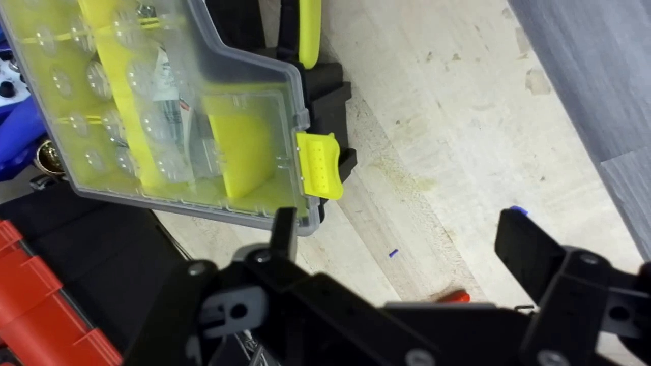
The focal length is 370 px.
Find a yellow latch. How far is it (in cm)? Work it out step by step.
Position in the image: (319, 151)
Edges: (317, 135), (322, 197)
Apparent span = √((322 − 317)² + (197 − 135)²) = 62 px
Real span ≈ 4.6 cm
Distance from the camera = focal length × real span ÷ apparent span = 370 × 4.6 ÷ 62 = 27.5 cm
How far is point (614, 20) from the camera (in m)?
0.970
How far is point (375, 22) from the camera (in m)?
0.319
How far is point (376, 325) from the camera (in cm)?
8.0
